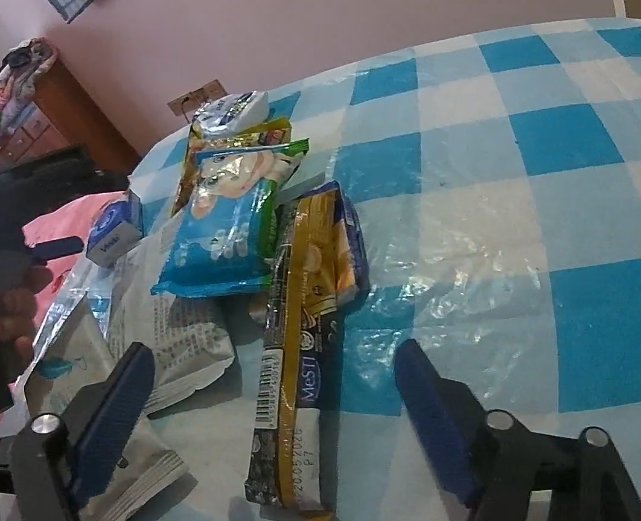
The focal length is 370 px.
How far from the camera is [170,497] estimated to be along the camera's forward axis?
0.446 feet

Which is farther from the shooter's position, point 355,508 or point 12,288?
point 12,288

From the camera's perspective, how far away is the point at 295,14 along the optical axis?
3.718 feet

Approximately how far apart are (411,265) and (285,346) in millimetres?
67

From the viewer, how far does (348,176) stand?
8.67 inches

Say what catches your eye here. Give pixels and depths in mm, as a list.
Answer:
- long gold-and-dark wrapper [299, 363]: 133 mm
- blue snack bag [221, 236]: 175 mm

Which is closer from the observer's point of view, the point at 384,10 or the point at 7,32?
the point at 384,10

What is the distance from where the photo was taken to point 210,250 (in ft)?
0.569

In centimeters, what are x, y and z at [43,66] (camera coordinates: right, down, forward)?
(-140.2, -100.7, 132.3)

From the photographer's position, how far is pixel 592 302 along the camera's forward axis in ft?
0.369

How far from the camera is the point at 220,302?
187 mm

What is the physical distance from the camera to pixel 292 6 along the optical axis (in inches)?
43.58

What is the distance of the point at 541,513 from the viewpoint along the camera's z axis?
0.081 meters

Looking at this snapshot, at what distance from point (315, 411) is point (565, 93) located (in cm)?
22.8

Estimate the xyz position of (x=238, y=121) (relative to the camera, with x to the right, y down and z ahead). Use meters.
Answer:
(-0.072, -0.124, 0.310)

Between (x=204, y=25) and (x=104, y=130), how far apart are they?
0.961m

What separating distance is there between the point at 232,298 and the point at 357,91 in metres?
0.197

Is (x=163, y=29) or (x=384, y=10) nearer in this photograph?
(x=384, y=10)
